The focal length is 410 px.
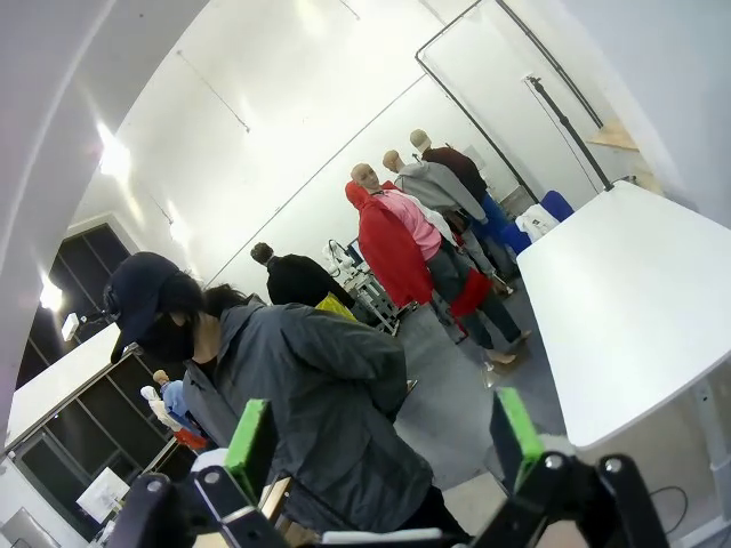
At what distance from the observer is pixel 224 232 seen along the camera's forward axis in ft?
15.963

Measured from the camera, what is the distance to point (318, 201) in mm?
4465

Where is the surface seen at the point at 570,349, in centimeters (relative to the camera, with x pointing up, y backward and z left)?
(-16.2, -91.0, -49.9)

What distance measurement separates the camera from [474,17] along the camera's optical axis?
9.372ft

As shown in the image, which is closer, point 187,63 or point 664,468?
point 664,468

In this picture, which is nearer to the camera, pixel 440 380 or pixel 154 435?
pixel 440 380

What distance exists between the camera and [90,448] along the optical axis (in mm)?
5470

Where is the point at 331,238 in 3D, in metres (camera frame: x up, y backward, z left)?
(0.515, -4.645, 0.383)

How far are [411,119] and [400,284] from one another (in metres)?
2.162

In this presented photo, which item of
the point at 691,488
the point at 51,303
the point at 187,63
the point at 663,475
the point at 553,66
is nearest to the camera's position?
the point at 691,488

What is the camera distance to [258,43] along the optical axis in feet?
11.725

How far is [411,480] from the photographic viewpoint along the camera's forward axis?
90.5 cm

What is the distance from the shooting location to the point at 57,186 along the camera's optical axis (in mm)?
2127

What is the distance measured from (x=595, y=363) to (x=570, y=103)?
2.956m

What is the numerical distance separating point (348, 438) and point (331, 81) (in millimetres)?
3656

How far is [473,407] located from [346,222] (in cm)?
263.8

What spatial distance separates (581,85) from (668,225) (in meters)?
2.545

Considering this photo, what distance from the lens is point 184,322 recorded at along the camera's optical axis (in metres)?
0.836

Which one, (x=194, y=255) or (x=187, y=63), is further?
(x=194, y=255)

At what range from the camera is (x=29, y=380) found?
4.765 meters

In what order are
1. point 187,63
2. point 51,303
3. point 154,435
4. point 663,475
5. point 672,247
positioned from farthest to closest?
1. point 154,435
2. point 51,303
3. point 187,63
4. point 663,475
5. point 672,247

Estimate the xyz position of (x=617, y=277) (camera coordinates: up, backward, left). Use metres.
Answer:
(0.015, -0.971, -0.680)

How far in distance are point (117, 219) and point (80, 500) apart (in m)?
3.923
